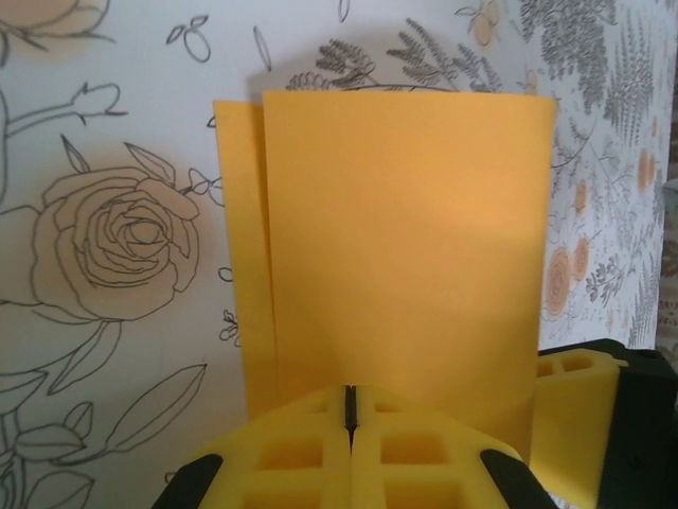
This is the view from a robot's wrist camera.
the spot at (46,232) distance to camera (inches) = 2.4
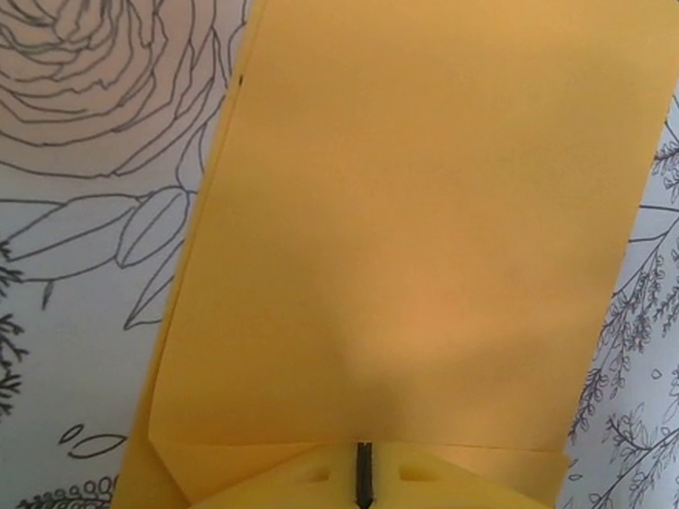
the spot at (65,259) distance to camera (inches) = 2.5
